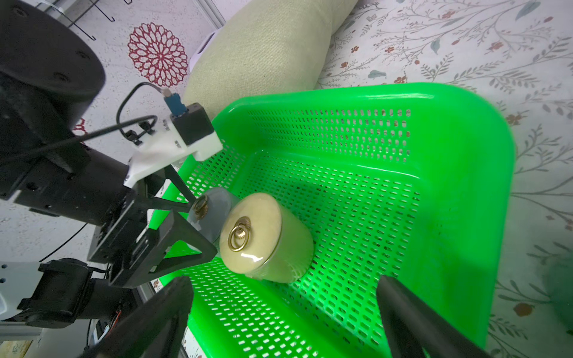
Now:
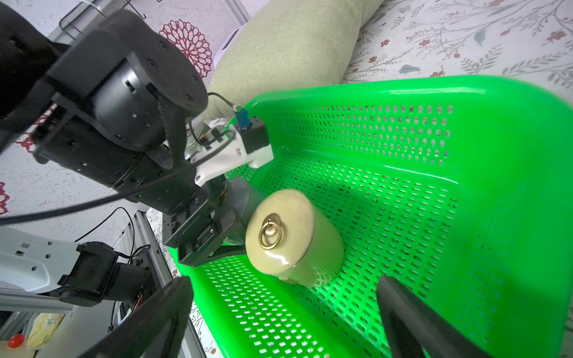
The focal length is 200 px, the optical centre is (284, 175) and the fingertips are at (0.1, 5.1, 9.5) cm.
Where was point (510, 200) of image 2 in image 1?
[458, 191]
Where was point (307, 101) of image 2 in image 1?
[283, 106]
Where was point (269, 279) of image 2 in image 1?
[251, 280]
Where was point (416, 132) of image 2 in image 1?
[382, 133]
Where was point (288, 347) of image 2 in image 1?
[271, 343]
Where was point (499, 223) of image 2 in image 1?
[452, 211]
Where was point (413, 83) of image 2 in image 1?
[375, 89]
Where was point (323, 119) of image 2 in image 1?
[298, 123]
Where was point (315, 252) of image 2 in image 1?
[290, 250]
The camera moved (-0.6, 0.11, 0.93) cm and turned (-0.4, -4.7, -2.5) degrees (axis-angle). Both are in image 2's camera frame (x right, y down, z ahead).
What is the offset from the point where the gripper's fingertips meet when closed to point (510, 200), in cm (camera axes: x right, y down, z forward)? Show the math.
In image 1: (458, 191)
Lens distortion: small
Without the rotation = (458, 191) rotated by (0.4, 4.7, 2.5) degrees = (488, 199)
Disparity in x = 488 − 510 = -22 px
Pixels from centre = 488 − 284 = 204 px
Depth = (focal length × move right − pixels from centre × move ahead) ÷ disparity = (200 × (-0.6) − 204 × 0.93) ÷ (-22) = (-120 − 189.72) ÷ (-22) = -309.72 ÷ (-22) = 14.1 cm
Right of the camera = (x − centre x) × depth ÷ focal length = (510 − 284) × 14.1 ÷ 200 = 15.9 cm
Down from the camera = (y − centre y) × depth ÷ focal length = (200 − 175) × 14.1 ÷ 200 = 1.8 cm
From the fingertips = (right, down, depth) − fingertips = (15.9, 1.8, 14.1) − (0.1, 5.1, 9.5) = (15.8, -3.3, 4.6) cm
Between the fingers? no
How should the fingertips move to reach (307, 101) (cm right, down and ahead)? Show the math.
In image 1: (283, 106)
Lens distortion: small
Without the rotation = (283, 106) rotated by (0.4, 4.7, 2.5) degrees = (303, 105)
Disparity in x = 303 − 307 = -4 px, too small to triangulate
Depth ≈ 27.1 cm
Right of the camera ≈ 3.2 cm
Down from the camera ≈ -9.3 cm
From the fingertips = (right, down, depth) − fingertips = (3.2, -9.3, 27.1) − (0.1, 5.1, 9.5) = (3.1, -14.4, 17.6) cm
Between the fingers? no
